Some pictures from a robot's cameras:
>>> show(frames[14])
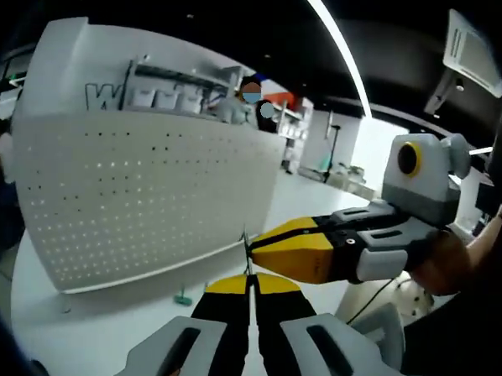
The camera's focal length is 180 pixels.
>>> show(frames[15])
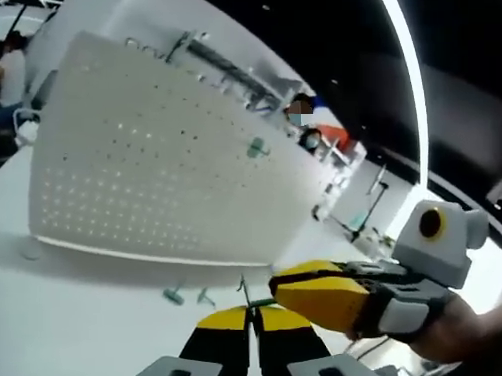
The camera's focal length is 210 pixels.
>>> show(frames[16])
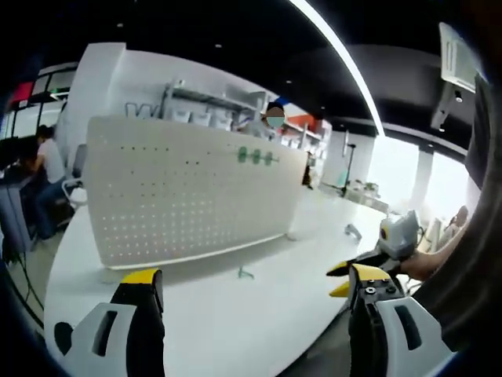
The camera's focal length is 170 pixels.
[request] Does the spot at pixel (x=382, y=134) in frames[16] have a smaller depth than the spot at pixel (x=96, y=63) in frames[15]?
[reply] no
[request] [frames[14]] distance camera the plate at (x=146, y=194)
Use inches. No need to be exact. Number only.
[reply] 12
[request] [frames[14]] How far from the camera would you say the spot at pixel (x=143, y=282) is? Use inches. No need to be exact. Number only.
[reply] 13
